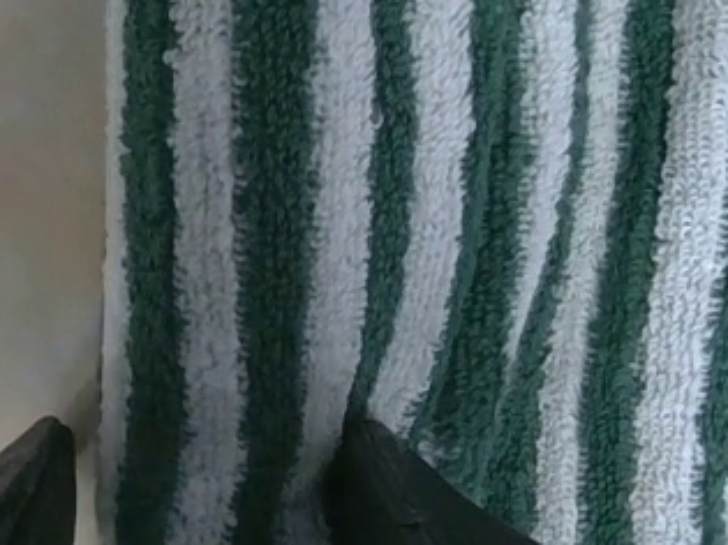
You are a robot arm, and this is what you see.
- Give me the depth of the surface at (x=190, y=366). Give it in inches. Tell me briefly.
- That's 5.2 inches.
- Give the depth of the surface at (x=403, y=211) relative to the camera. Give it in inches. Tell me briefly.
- 5.5 inches.
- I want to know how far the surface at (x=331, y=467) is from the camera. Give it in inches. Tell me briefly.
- It's roughly 5.6 inches from the lens.
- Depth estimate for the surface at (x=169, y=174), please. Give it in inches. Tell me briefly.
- 5.0 inches or so.
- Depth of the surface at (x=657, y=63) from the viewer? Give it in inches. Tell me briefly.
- It's 6.0 inches away.
